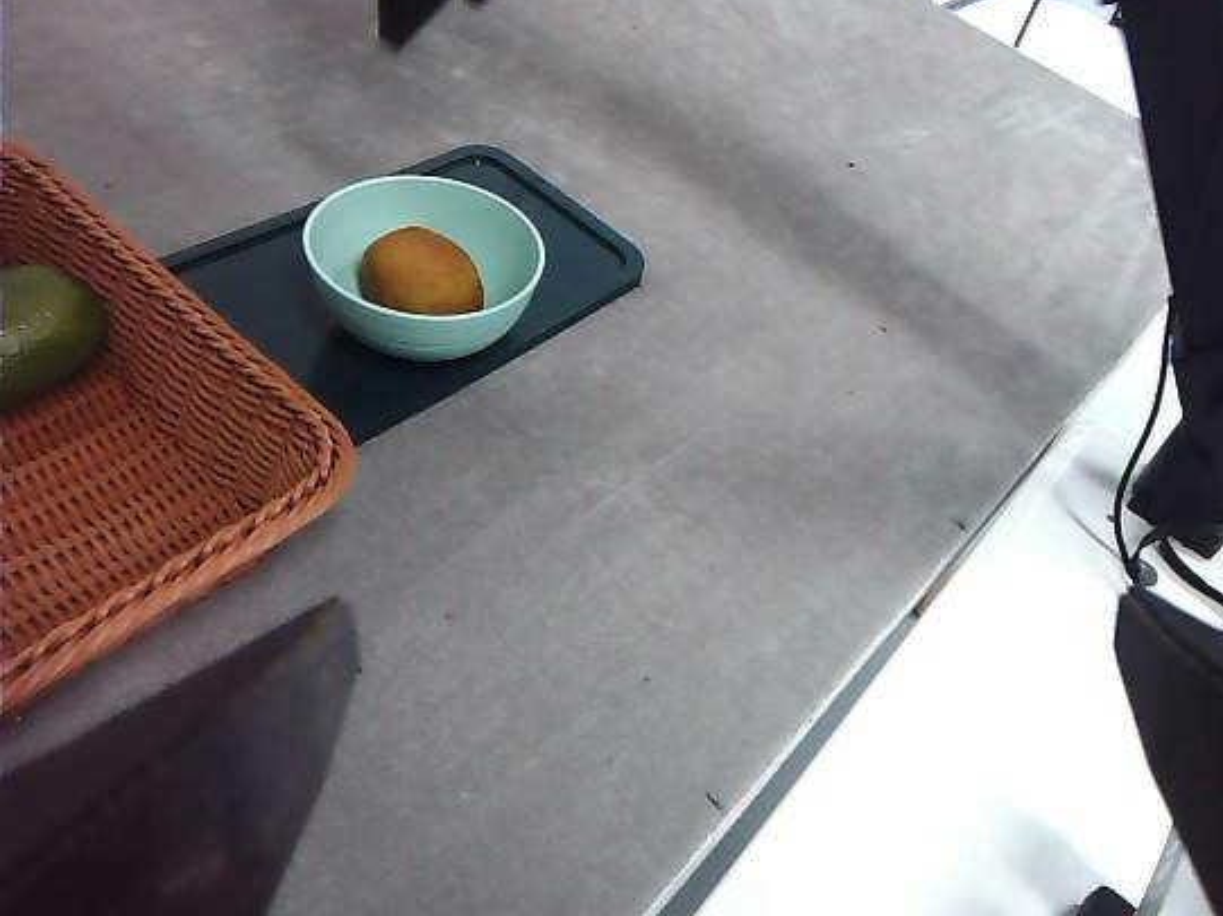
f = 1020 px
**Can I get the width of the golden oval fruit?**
2.4 inches

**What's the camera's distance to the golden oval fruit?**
21.4 inches

